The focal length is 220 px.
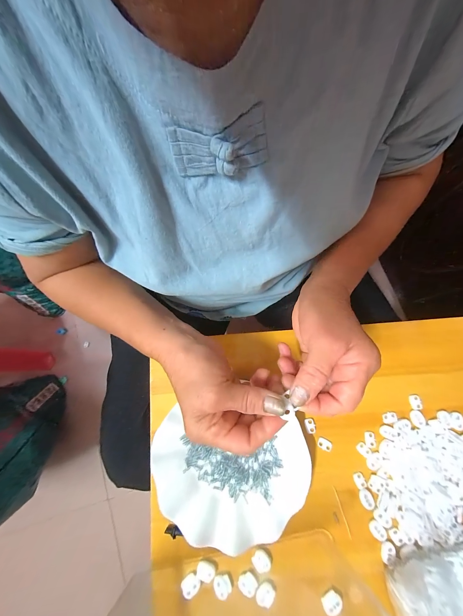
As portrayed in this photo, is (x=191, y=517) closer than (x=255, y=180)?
No

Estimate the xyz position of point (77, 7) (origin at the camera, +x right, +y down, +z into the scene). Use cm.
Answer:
(-8.0, -15.6, 11.3)

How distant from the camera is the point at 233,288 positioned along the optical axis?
0.25 m

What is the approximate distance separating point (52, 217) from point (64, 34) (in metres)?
0.11

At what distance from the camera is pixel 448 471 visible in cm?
27.8

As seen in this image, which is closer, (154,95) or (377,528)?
(154,95)

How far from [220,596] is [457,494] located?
31.5 cm

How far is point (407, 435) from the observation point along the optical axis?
0.29 meters

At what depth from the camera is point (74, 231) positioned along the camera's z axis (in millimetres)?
192

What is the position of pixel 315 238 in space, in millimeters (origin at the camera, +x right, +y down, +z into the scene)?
(88, -72, 228)

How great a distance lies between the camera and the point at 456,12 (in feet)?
0.43

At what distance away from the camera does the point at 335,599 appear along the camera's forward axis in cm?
25.6

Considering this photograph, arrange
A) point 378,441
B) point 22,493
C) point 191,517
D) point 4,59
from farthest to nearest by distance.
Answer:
1. point 22,493
2. point 378,441
3. point 191,517
4. point 4,59

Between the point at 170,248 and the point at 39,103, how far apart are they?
4.61 inches

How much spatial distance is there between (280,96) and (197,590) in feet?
1.62

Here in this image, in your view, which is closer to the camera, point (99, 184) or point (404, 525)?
point (99, 184)

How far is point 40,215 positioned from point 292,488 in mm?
377

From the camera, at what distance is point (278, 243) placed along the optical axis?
0.752 feet

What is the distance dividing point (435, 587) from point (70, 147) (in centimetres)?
54.5

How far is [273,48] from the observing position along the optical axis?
0.425 ft

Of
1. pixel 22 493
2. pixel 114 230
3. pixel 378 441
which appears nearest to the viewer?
pixel 114 230

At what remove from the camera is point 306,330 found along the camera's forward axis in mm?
204

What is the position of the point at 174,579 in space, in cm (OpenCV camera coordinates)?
(-6.8, 32.4, 25.9)
